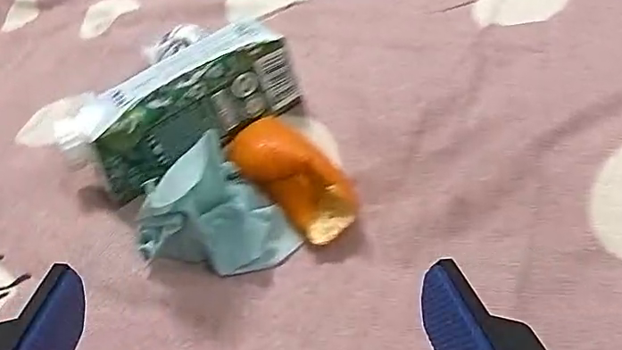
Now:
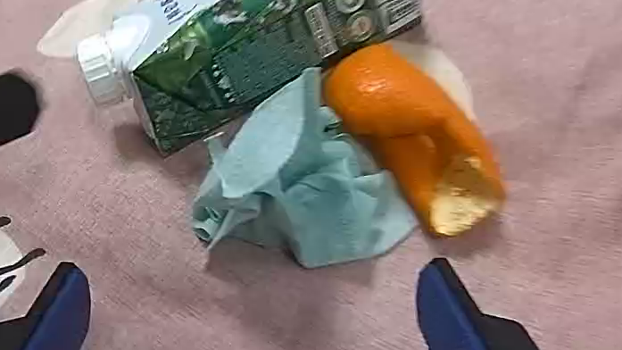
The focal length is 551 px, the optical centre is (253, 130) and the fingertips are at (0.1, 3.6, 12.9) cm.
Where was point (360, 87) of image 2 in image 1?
[252, 146]
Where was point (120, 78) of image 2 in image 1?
[86, 146]
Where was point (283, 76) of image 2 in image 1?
[199, 144]
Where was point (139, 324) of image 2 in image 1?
[101, 317]
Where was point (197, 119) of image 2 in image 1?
[140, 176]
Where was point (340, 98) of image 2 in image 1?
[238, 155]
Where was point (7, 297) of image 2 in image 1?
[3, 305]
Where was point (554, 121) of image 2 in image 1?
[401, 158]
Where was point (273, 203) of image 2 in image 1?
[190, 221]
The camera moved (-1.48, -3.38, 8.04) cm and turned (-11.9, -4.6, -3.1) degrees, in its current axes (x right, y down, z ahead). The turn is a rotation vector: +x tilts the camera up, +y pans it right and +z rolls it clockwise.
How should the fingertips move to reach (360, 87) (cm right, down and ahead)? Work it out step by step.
In image 1: (252, 146)
Lens distortion: small
Without the rotation = (252, 146) rotated by (11.9, 4.6, 3.1) degrees = (299, 31)
Shift in x = 299 - 360 = -61 px
Pixels from centre = 299 - 253 = 46 px
Depth = (focal length * move right - pixels from centre * move ahead) / shift = (551 * (-1.48) - 46 * 8.04) / (-61) = (-815.48 - 369.84) / (-61) = -1185.32 / (-61) = 19.4 cm
Right of the camera = (x - centre x) * depth / focal length = (360 - 253) * 19.4 / 551 = 3.8 cm
Down from the camera = (y - centre y) * depth / focal length = (87 - 130) * 19.4 / 551 = -1.5 cm
From the fingertips = (right, down, depth) - fingertips = (3.8, -1.5, 19.4) - (0.1, 3.6, 12.9) = (3.7, -5.1, 6.5) cm
Between the fingers? no
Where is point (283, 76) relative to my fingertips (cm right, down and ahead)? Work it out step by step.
In image 1: (199, 144)
Lens distortion: small
Without the rotation = (199, 144) rotated by (11.9, 4.6, 3.1) degrees = (245, 27)
Shift in y = 27 - 76 = -49 px
Pixels from centre = 27 - 130 = -103 px
Depth = (focal length * move down - pixels from centre * move ahead) / shift = (551 * (-3.38) - (-103) * 8.04) / (-49) = (-1862.38 - (-828.12)) / (-49) = -1034.26 / (-49) = 21.1 cm
Right of the camera = (x - centre x) * depth / focal length = (283 - 253) * 21.1 / 551 = 1.1 cm
Down from the camera = (y - centre y) * depth / focal length = (76 - 130) * 21.1 / 551 = -2.1 cm
From the fingertips = (right, down, depth) - fingertips = (1.1, -2.1, 21.1) - (0.1, 3.6, 12.9) = (1.0, -5.7, 8.2) cm
Between the fingers? no
